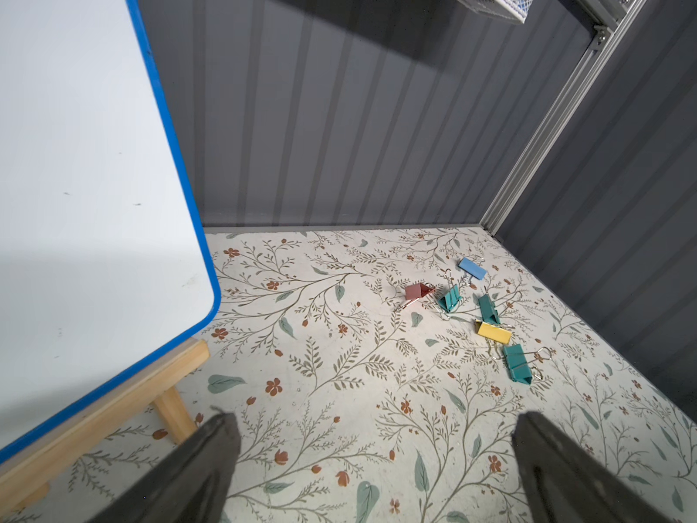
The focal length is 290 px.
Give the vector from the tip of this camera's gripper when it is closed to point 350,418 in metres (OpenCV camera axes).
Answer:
(-0.005, 0.097, 0.200)

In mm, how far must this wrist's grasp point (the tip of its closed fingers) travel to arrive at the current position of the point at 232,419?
45

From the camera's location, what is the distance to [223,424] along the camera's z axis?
9.1 centimetres

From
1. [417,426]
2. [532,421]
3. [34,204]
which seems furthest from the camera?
[417,426]

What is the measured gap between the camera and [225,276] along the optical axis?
0.39 m

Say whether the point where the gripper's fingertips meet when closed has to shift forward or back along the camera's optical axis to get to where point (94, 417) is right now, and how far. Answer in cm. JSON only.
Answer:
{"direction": "forward", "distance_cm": 7.2}

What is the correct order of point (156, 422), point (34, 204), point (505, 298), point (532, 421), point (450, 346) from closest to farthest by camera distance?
point (532, 421), point (34, 204), point (156, 422), point (450, 346), point (505, 298)

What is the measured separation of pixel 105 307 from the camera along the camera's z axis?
17.7 centimetres

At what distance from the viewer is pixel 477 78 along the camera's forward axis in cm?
50.0

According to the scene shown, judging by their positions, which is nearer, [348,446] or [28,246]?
[28,246]

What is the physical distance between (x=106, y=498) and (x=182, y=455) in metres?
0.21

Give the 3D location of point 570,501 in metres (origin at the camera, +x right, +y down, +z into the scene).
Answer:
(0.054, 0.054, 0.066)

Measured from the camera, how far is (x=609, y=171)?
0.56 meters

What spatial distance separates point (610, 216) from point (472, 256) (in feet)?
0.96

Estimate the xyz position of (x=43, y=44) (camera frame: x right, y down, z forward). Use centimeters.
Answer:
(-13.3, -8.9, 14.0)

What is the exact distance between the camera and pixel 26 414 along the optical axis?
158 mm

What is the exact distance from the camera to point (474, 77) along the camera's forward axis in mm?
496

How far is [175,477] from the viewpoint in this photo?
0.07 m

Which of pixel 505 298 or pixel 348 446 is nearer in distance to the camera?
pixel 348 446

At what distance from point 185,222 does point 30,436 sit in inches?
4.95

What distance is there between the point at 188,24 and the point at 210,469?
389mm

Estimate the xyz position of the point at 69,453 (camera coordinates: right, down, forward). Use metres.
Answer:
(-0.139, 0.090, 0.160)

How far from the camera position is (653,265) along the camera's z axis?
51.3 centimetres

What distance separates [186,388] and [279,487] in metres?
0.12

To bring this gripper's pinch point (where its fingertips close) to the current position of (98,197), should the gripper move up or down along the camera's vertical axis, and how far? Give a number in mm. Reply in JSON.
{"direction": "up", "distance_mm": 82}

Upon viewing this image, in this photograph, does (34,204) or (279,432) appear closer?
(34,204)

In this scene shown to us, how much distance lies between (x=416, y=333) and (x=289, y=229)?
0.26 meters
